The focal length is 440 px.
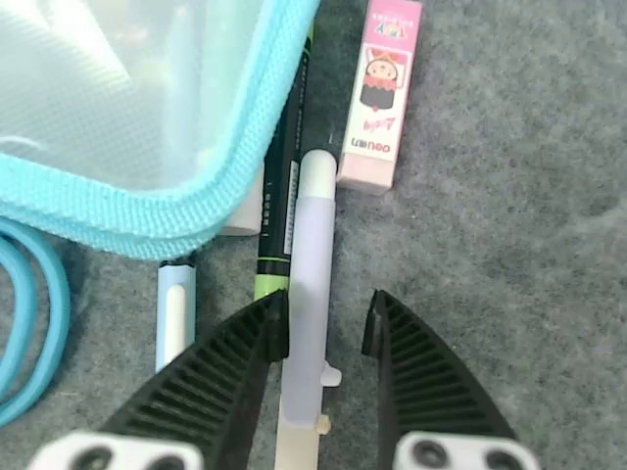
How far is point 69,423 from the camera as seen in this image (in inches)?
5.02

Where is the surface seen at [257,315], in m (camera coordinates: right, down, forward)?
(-0.017, 0.021, 0.113)

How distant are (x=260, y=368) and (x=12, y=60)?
0.122m

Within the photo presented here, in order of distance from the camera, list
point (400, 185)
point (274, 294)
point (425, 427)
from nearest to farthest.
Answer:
point (425, 427), point (274, 294), point (400, 185)

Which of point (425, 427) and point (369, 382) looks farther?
point (369, 382)

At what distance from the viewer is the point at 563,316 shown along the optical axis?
5.51 inches

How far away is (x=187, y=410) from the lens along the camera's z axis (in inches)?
3.24

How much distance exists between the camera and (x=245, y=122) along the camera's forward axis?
0.112 meters

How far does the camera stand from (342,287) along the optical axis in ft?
0.446

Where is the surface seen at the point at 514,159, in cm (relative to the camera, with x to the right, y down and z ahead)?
(6.3, -2.5, 14.5)

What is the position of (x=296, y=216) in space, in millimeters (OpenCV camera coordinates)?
(-8, -6, 131)

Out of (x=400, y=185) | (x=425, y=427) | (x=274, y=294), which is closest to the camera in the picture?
(x=425, y=427)

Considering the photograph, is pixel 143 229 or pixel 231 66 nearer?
pixel 143 229

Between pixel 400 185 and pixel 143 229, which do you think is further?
pixel 400 185

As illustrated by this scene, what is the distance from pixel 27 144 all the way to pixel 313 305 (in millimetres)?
99

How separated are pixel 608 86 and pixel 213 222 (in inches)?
5.53

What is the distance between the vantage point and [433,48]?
0.483ft

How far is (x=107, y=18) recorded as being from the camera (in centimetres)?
13.9

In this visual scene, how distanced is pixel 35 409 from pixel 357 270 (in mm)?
102

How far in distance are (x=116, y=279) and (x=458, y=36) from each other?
13.5cm

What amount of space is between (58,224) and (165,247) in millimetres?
23

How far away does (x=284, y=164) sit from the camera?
129mm

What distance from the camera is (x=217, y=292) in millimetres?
134
